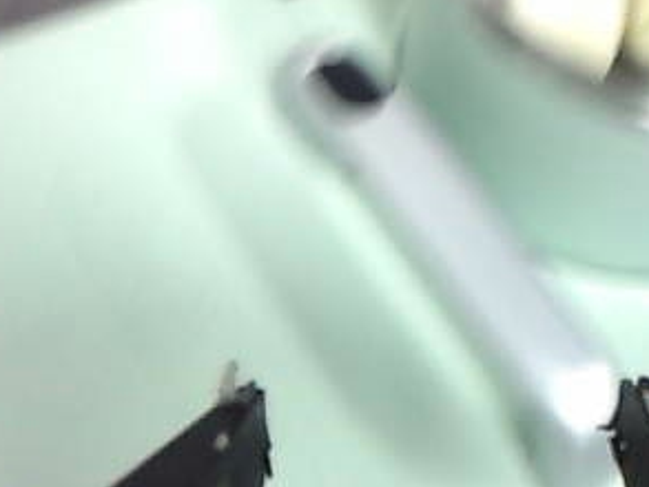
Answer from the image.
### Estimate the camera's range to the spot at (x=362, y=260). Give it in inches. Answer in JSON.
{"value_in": 11.0}

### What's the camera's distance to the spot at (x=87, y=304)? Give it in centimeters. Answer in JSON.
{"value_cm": 27.1}

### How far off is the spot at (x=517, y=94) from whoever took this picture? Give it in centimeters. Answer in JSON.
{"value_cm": 26.4}

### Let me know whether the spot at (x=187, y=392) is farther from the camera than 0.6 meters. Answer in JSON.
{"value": false}

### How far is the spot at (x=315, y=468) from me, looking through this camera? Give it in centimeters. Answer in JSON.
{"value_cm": 25.2}

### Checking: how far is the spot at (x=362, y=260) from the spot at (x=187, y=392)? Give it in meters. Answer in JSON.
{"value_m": 0.058}

